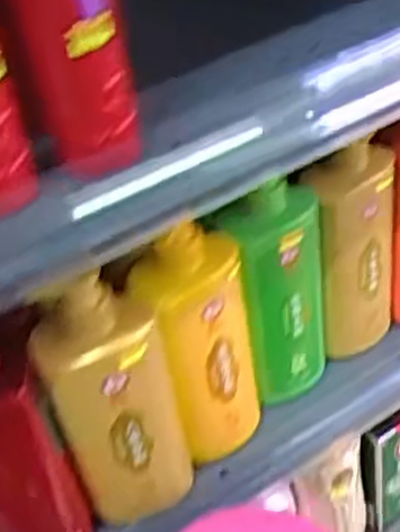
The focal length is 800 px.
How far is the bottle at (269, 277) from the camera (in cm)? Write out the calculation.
Edges: (255, 189), (315, 384)
Actual size ≈ 17.3 cm
Size in pixels = √((315 - 255)² + (384 - 189)²) = 204 px
Depth = focal length × actual size / size in pixels = 800 × 17.3 / 204 = 67.8 cm
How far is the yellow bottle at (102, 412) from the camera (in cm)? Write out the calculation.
Edges: (70, 285), (164, 509)
Actual size ≈ 18.2 cm
Size in pixels = √((164 - 70)² + (509 - 285)²) = 243 px
Depth = focal length × actual size / size in pixels = 800 × 18.2 / 243 = 59.9 cm
